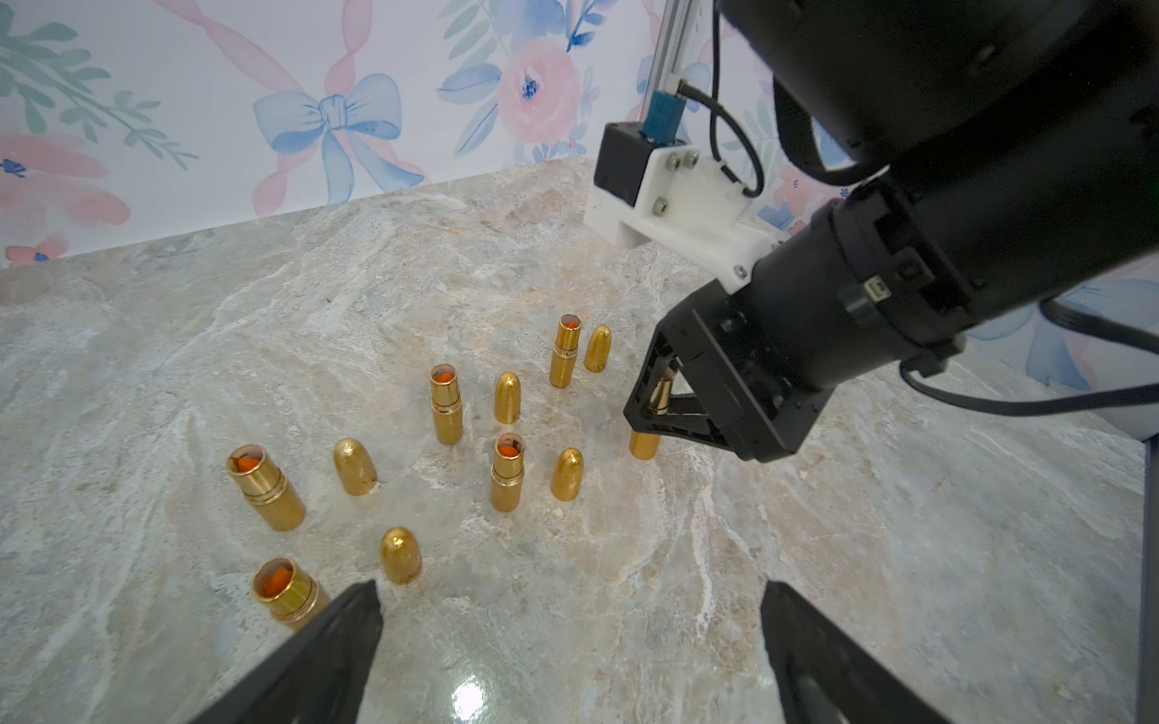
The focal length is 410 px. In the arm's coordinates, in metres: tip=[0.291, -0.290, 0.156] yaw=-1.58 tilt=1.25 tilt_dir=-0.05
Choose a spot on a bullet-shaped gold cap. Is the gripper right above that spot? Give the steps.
Bullet-shaped gold cap: at (400, 546)
Spot straight below the gripper: (531, 701)
Gap right in the picture ~ -0.071 m
Gap up in the picture ~ 0.052 m
Picture right, in the arm's axes = (cos(yaw), sin(yaw)) = (cos(-1.58), sin(-1.58)) = (-0.009, -1.000)
Picture up, in the arm's axes = (-sin(yaw), cos(yaw)) = (1.000, -0.009)
Move = gap right * picture right + gap up * picture up = -0.071 * (-0.009, -1.000) + 0.052 * (1.000, -0.009) = (0.053, 0.071) m
Target = tip + move = (0.291, -0.290) + (0.053, 0.071) = (0.344, -0.219) m
Length of the move = sqrt(0.053**2 + 0.071**2) = 0.089 m
Lined up (within 0.02 m)? 0.089 >= 0.02, so no
